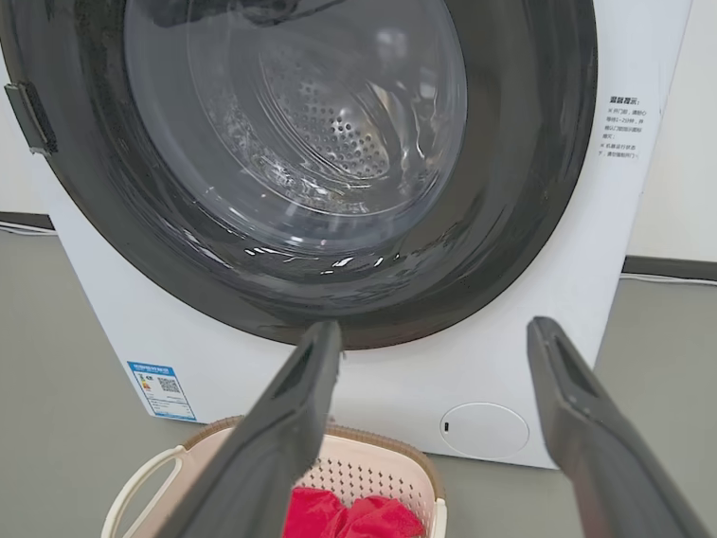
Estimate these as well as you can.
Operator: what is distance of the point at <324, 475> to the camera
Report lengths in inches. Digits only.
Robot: 22.2
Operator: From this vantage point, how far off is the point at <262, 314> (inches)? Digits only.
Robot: 20.6
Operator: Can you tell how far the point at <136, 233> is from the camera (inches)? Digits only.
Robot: 20.1
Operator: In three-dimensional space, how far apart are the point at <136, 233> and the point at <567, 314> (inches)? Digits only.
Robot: 17.9
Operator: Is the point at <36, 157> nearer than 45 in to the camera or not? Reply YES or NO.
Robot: YES.
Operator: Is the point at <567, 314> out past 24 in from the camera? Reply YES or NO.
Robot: NO.
